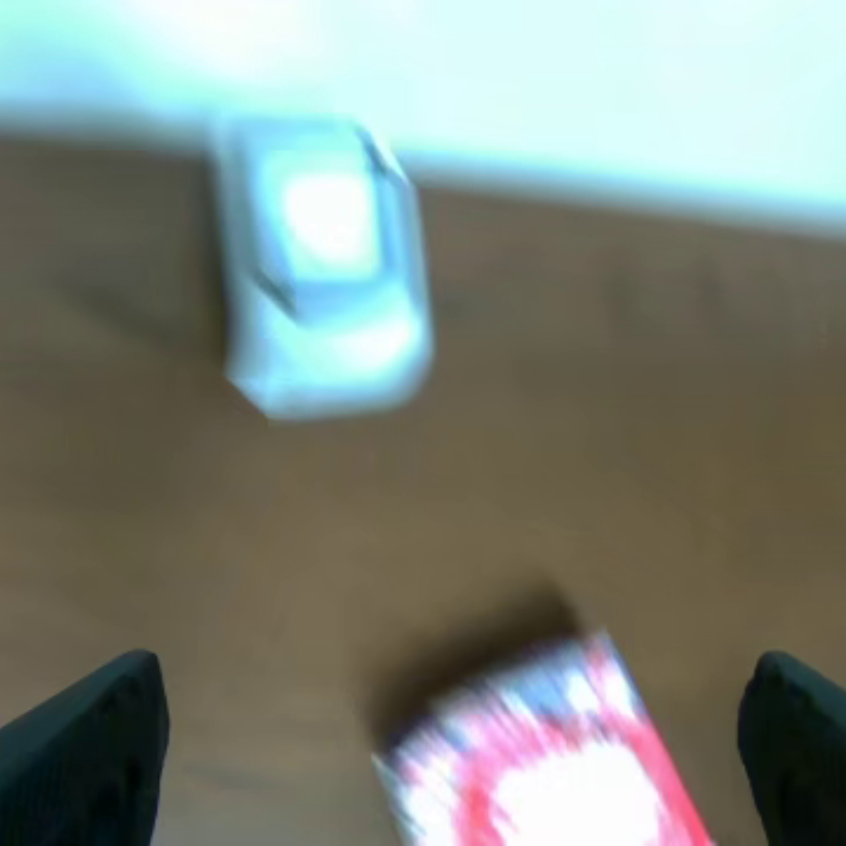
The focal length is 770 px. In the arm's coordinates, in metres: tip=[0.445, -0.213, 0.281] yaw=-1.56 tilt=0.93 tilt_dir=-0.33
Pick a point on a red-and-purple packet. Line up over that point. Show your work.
Red-and-purple packet: at (532, 764)
Where the gripper would land: (178, 730)
Error right in the picture ≈ 0.144 m
Error up in the picture ≈ -0.013 m
Picture right, in the arm's axes = (cos(yaw), sin(yaw)) = (cos(-1.56), sin(-1.56)) = (0.011, -1.000)
Picture up, in the arm's axes = (-sin(yaw), cos(yaw)) = (1.000, 0.011)
Move = error right · picture right + error up · picture up = 0.144 · (0.011, -1.000) + (-0.013) · (1.000, 0.011) = (-0.011, -0.144) m
Goal = tip + move = (0.445, -0.213) + (-0.011, -0.144) = (0.434, -0.357) m
Length of the move = √((-0.011)² + (-0.144)²) = 0.144 m
Lined up before the move (within 0.02 m)? 0.144 ≥ 0.02, so no
